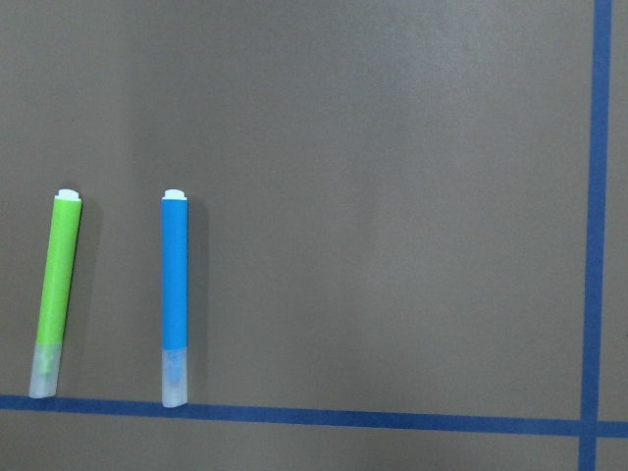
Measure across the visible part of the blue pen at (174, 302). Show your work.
Real size ≈ 13.5 cm
Endpoints: (174, 189), (174, 406)
Apparent size = 406 - 189 = 217 px
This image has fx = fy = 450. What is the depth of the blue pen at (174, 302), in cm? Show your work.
Distance from the camera = focal length * real size / apparent size = 450 * 13.5 / 217 = 28.0 cm
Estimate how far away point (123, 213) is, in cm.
29.3
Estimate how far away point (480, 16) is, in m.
0.27
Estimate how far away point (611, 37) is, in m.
0.27
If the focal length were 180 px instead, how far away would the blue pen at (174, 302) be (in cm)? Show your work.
Distance from the camera = focal length * real size / apparent size = 180 * 13.5 / 217 = 11.2 cm
